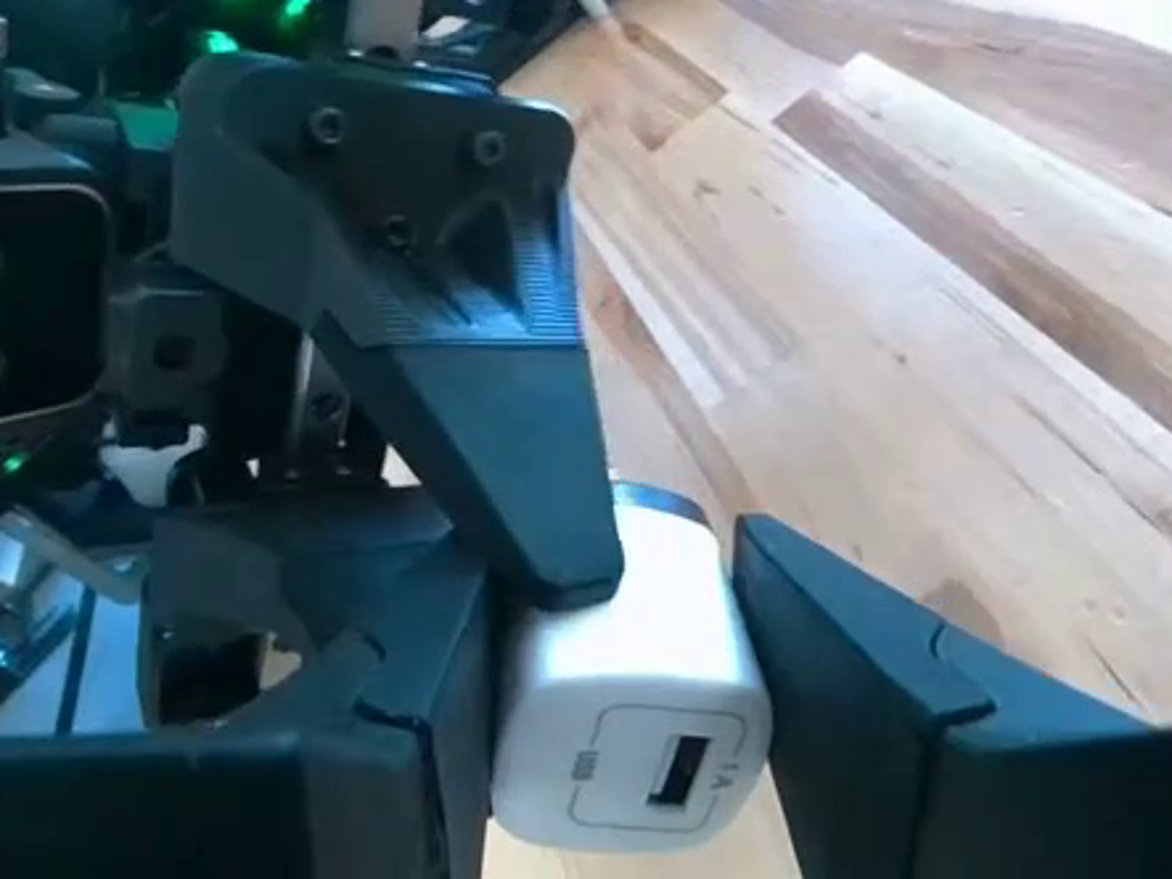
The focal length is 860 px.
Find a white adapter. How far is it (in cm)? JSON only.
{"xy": [633, 681], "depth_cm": 8.2}
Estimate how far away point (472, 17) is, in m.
0.140
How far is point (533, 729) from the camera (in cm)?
8.4
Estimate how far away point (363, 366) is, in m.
0.107
